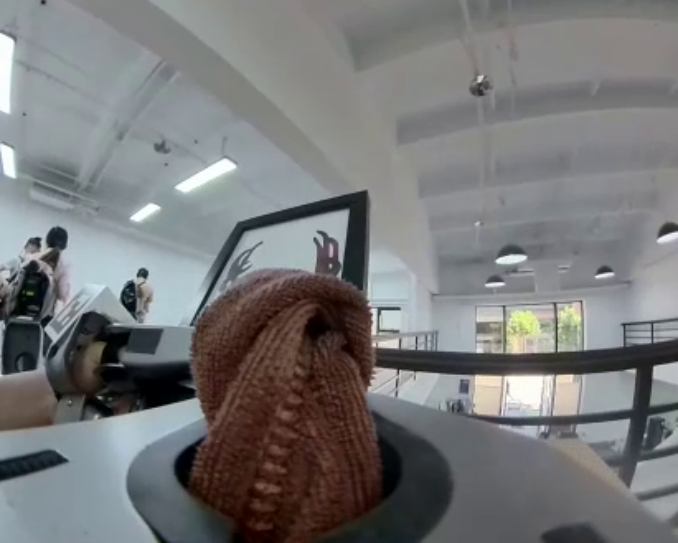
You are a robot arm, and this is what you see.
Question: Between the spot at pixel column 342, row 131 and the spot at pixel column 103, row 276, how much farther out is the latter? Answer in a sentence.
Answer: The difference in camera distance, the spot at pixel column 103, row 276 minus the spot at pixel column 342, row 131, is 2.61m.

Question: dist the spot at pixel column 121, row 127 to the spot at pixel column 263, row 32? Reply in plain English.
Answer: Straight-line distance, the spot at pixel column 121, row 127 to the spot at pixel column 263, row 32: 3.29m.

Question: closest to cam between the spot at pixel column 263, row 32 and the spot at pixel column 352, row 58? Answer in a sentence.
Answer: From the camera's viewpoint, the closer of the spot at pixel column 263, row 32 and the spot at pixel column 352, row 58 is the spot at pixel column 263, row 32.

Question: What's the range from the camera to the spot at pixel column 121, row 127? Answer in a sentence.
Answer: The range from the camera to the spot at pixel column 121, row 127 is 2.57m.

